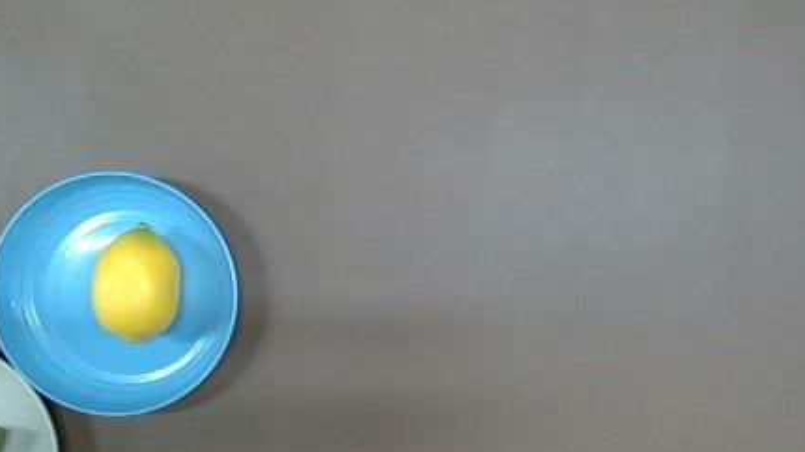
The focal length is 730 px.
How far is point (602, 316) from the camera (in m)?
0.625
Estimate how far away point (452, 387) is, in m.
0.622
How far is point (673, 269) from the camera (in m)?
0.626
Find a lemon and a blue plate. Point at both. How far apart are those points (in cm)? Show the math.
Lemon: pixel (135, 279), depth ≈ 54.5 cm
Blue plate: pixel (53, 339), depth ≈ 59.7 cm
Difference across the image ≈ 10.8 cm
Depth difference = 59.7 - 54.5 = 5.2 cm
Total distance = √(difference across the image² + depth difference²) = √(10.8² + 5.2²) = 12.0 cm
